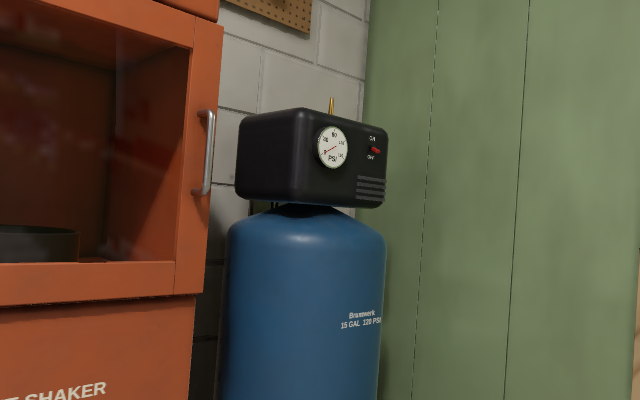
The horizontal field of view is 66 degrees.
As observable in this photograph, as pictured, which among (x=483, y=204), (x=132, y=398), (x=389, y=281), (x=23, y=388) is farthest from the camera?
(x=389, y=281)

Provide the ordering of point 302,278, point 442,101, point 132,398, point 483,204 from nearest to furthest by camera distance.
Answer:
point 132,398 → point 302,278 → point 483,204 → point 442,101

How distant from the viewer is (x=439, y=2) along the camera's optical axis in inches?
58.74

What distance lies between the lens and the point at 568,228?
3.854ft

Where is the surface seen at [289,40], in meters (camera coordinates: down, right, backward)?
(-0.477, -0.091, -1.468)

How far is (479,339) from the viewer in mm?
1320

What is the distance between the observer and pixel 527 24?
4.218 feet

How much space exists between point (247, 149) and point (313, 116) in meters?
0.19

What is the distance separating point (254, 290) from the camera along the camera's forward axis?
100.1 cm

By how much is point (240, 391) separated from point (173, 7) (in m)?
0.73

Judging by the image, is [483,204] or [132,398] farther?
[483,204]

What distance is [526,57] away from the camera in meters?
1.28

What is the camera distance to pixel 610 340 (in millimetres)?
1093

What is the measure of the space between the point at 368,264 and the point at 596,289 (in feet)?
1.77

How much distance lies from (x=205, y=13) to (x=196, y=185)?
0.27 meters

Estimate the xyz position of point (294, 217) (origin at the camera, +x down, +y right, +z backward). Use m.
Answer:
(0.037, -0.054, -1.048)

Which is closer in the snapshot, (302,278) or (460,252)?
(302,278)

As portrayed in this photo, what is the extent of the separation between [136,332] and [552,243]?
0.97m

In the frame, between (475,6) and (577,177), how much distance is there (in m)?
0.57

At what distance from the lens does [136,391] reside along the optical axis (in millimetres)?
711

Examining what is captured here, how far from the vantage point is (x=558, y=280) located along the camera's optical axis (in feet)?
3.88

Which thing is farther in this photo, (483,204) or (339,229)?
(483,204)

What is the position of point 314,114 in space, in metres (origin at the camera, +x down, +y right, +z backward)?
(-0.176, -0.011, -1.014)
